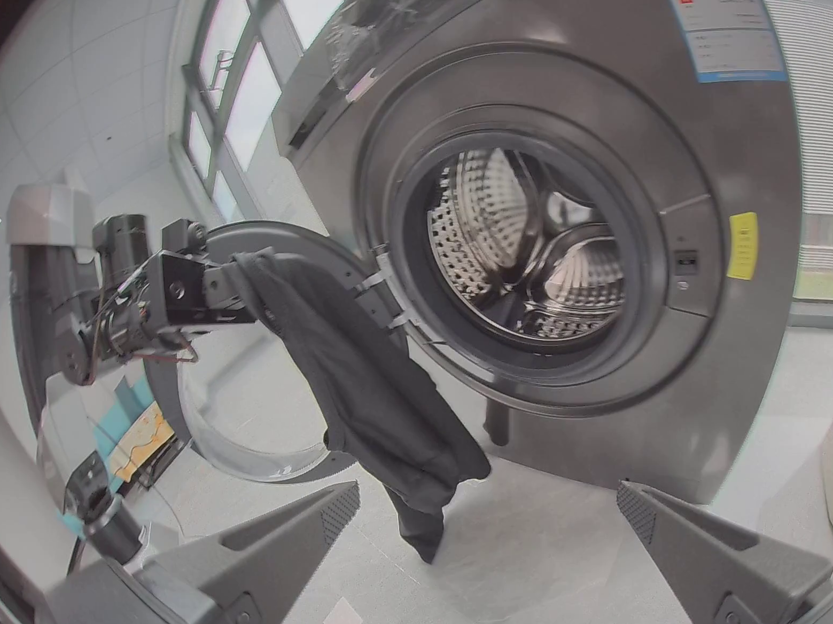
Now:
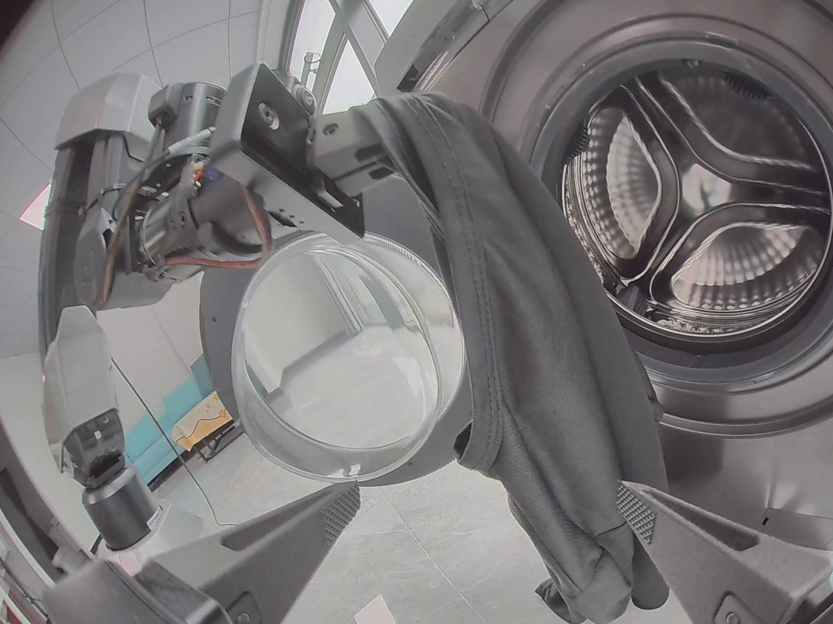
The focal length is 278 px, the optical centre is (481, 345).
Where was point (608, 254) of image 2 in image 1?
[493, 264]
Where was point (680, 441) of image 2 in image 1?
[539, 421]
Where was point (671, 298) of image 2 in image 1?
[546, 298]
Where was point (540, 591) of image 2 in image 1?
[457, 551]
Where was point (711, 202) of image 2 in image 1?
[570, 220]
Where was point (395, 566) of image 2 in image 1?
[340, 552]
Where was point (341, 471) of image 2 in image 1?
[278, 473]
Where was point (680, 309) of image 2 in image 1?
[554, 307]
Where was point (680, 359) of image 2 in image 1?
[527, 360]
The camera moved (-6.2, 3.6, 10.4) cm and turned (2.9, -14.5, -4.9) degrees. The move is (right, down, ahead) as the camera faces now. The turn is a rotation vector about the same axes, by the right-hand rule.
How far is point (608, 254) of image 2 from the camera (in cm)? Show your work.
Same point in image 1: (493, 264)
Lens distortion: too large to triangulate
Depth ≈ 54.6 cm
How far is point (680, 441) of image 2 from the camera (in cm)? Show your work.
Same point in image 1: (539, 421)
Lens distortion: too large to triangulate
Depth ≈ 29.5 cm
